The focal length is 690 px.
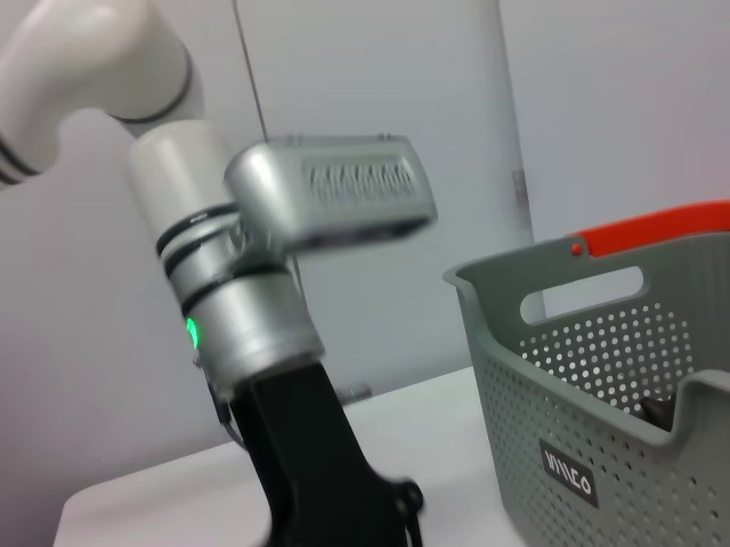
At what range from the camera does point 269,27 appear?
29.37 inches

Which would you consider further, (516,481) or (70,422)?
(70,422)

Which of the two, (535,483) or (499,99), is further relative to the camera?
(499,99)

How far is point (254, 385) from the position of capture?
13.42 inches

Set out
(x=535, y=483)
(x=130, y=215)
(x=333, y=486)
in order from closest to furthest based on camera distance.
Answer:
(x=333, y=486)
(x=535, y=483)
(x=130, y=215)

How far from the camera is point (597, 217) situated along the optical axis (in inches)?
32.87

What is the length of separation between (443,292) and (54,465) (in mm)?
491

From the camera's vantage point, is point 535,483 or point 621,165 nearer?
point 535,483

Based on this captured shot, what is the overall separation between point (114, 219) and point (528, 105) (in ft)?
1.580

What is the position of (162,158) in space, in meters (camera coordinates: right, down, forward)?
(-0.117, -0.066, 0.389)

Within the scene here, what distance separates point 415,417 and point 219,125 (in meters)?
0.383

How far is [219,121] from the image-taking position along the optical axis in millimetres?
754

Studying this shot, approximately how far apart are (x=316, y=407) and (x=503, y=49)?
1.936 feet

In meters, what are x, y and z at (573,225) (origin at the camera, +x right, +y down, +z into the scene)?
(0.244, -0.062, 0.839)

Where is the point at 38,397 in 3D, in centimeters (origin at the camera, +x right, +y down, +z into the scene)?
(-36.6, 13.3, 76.5)

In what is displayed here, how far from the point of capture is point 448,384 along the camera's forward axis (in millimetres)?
828

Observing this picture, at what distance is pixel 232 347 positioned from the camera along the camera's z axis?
1.134 feet

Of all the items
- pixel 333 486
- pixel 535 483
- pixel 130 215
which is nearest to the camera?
pixel 333 486

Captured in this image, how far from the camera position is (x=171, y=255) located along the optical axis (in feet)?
1.213

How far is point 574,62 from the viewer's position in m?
0.784

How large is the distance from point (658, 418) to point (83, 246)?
1.934 feet

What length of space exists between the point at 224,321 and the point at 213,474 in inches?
16.55

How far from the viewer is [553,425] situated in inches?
15.04
